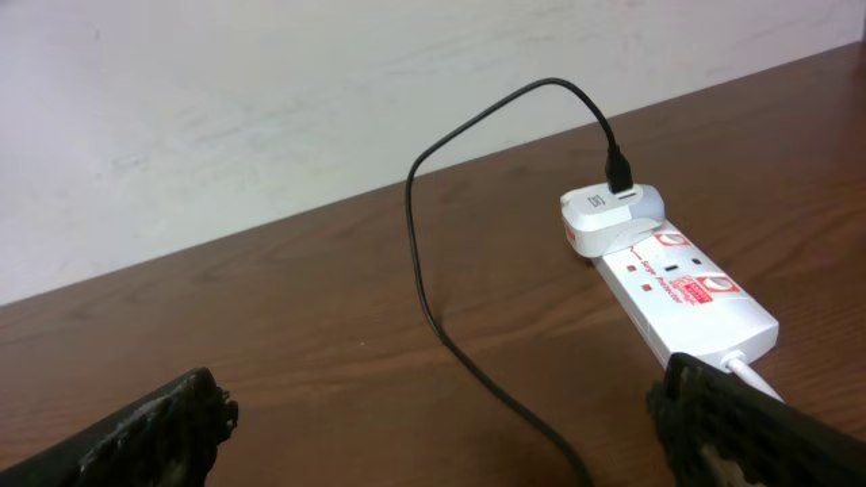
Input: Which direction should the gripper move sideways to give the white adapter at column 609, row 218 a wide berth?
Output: left
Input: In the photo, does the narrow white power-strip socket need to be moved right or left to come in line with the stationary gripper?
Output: left
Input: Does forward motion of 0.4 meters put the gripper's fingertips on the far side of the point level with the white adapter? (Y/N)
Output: Y
